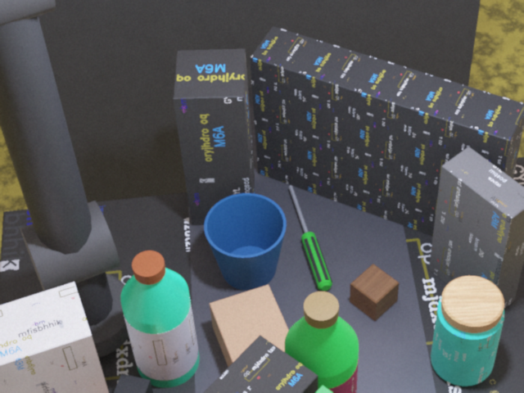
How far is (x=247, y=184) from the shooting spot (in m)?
1.21

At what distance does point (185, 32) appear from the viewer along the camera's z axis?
1496 millimetres

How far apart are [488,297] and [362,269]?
0.20 m

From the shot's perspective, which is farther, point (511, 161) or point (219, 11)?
point (219, 11)

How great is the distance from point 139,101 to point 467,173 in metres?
0.65

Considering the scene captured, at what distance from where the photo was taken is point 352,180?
123.4 cm

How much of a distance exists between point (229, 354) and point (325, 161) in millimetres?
260

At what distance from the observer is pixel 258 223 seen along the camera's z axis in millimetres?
1210

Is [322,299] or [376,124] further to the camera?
[376,124]

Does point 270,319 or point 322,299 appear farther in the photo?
point 270,319

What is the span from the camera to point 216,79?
3.671ft

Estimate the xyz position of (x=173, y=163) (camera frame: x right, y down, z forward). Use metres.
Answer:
(-0.136, -0.051, 1.696)

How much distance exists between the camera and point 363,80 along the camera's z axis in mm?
1135

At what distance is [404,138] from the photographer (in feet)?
3.75

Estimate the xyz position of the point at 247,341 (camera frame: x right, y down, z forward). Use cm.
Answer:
(-1.4, 14.6, 110.7)

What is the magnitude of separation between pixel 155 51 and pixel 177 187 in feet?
0.96

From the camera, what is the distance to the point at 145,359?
1094 millimetres
